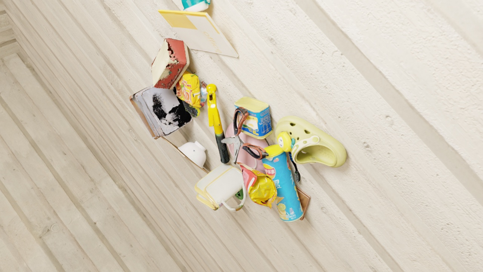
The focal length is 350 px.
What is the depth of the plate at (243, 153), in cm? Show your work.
Endpoints: (226, 130), (268, 145)
Real size ~ 13.7 cm
Apparent size = sqrt((268 - 226)**2 + (145 - 130)**2) = 45 px
Depth = focal length * real size / apparent size = 350 * 13.7 / 45 = 106.6 cm
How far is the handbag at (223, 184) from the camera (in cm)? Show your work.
Endpoints: (194, 188), (245, 188)
Real size ~ 16.9 cm
Apparent size = 245 - 194 = 51 px
Depth = focal length * real size / apparent size = 350 * 16.9 / 51 = 116.0 cm
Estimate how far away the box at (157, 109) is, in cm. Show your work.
Endpoints: (146, 87), (173, 132)
Real size ~ 18.8 cm
Apparent size = sqrt((173 - 146)**2 + (132 - 87)**2) = 52 px
Depth = focal length * real size / apparent size = 350 * 18.8 / 52 = 126.5 cm
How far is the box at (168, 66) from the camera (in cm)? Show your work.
Endpoints: (182, 40), (158, 88)
Real size ~ 15.9 cm
Apparent size = sqrt((182 - 158)**2 + (88 - 40)**2) = 54 px
Depth = focal length * real size / apparent size = 350 * 15.9 / 54 = 103.1 cm
